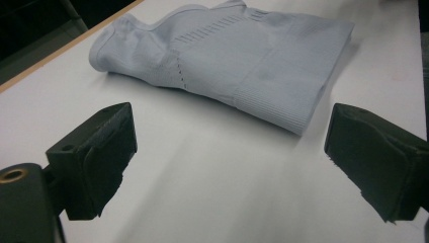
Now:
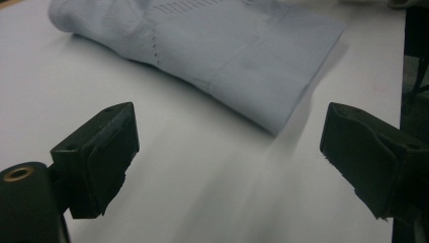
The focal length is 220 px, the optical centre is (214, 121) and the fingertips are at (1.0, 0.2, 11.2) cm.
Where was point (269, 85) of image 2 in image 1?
[287, 91]
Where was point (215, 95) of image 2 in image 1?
[238, 107]
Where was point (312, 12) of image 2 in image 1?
[319, 17]
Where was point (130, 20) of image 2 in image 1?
[156, 53]
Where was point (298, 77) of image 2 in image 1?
[314, 79]
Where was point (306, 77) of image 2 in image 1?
[321, 78]
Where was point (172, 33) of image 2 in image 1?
[194, 59]
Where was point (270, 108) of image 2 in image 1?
[291, 112]
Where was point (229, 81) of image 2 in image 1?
[249, 93]
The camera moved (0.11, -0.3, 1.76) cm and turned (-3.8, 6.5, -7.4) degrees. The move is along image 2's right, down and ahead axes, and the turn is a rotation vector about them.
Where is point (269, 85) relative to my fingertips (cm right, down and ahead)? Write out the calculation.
Match in image 1: (287, 91)
Lens distortion: small
With the camera's turn undone = (287, 91) rotated by (3.8, -6.5, 7.4) degrees = (265, 85)
Parallax in x = 265 − 269 = -4 px, too small to triangulate
Estimated depth ≈ 15.6 cm
Right of the camera = (x − centre x) × depth ÷ focal length = (269 − 214) × 15.6 ÷ 220 = 3.9 cm
Down from the camera = (y − centre y) × depth ÷ focal length = (85 − 121) × 15.6 ÷ 220 = -2.6 cm
Offset = (right, down, depth) − fingertips = (3.9, -2.6, 15.6) − (1.0, 0.2, 11.2) = (2.9, -2.8, 4.4) cm
Would closing now pinch that exact spot? no
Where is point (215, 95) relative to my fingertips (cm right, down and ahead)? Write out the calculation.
Match in image 1: (238, 107)
Lens distortion: small
With the camera's turn undone = (238, 107) rotated by (3.8, -6.5, 7.4) degrees = (216, 94)
Parallax in x = 216 − 215 = 1 px, too small to triangulate
Estimated depth ≈ 15.8 cm
Right of the camera = (x − centre x) × depth ÷ focal length = (215 − 214) × 15.8 ÷ 220 = 0.1 cm
Down from the camera = (y − centre y) × depth ÷ focal length = (95 − 121) × 15.8 ÷ 220 = -1.9 cm
Offset = (right, down, depth) − fingertips = (0.1, -1.9, 15.8) − (1.0, 0.2, 11.2) = (-0.9, -2.1, 4.6) cm
Would closing now pinch that exact spot? no
